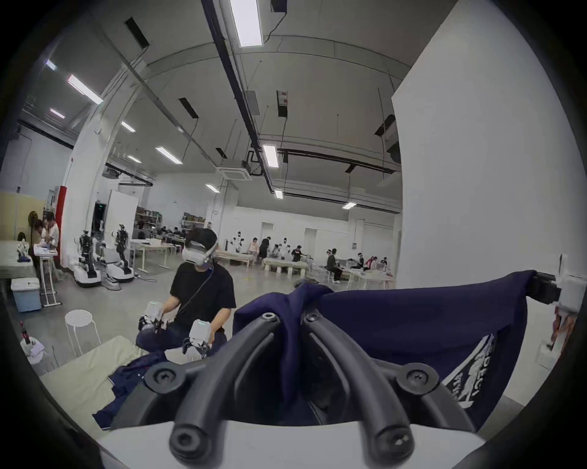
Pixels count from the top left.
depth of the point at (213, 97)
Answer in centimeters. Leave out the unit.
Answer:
383
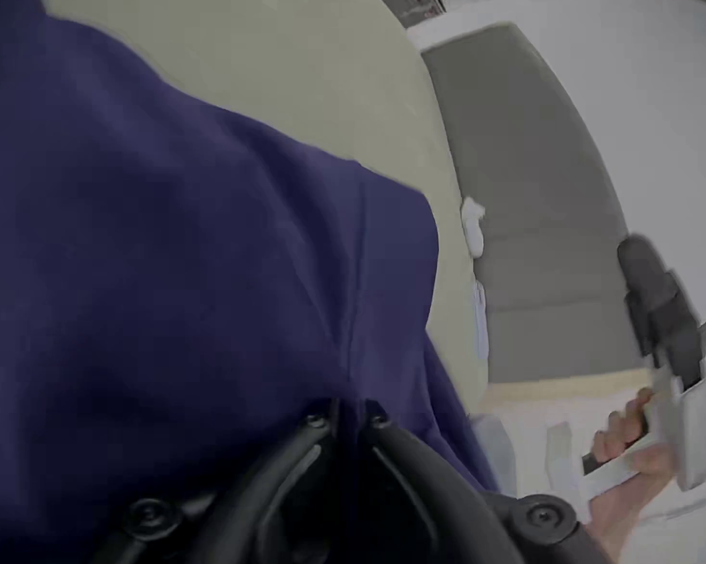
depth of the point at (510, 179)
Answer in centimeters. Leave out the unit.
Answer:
53
